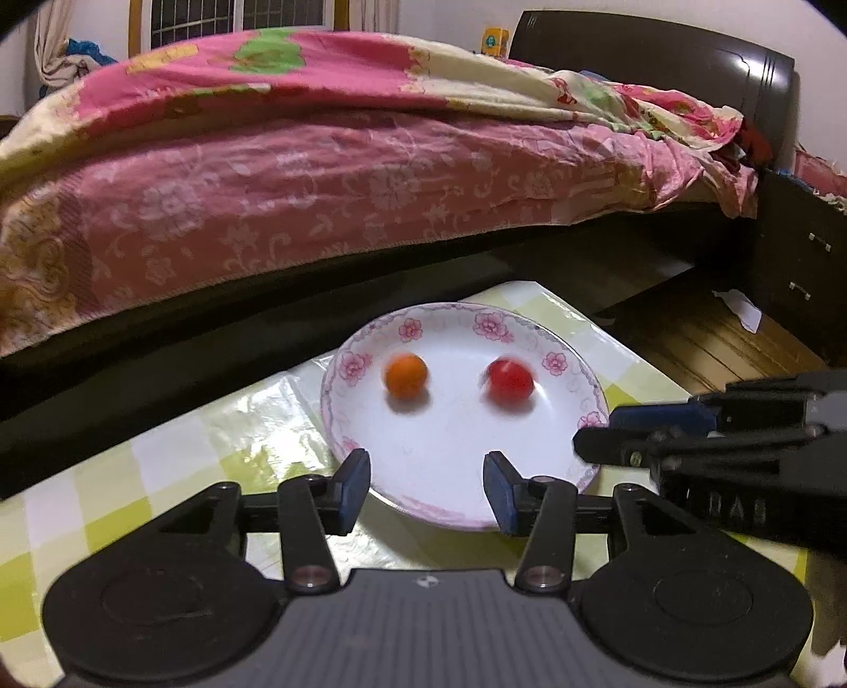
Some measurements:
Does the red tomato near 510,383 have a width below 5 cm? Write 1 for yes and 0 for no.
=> 1
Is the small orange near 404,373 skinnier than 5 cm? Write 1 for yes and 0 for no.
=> 1
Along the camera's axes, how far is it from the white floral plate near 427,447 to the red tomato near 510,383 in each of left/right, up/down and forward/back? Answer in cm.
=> 5.6 cm to the right; 4.0 cm up; 1.9 cm forward
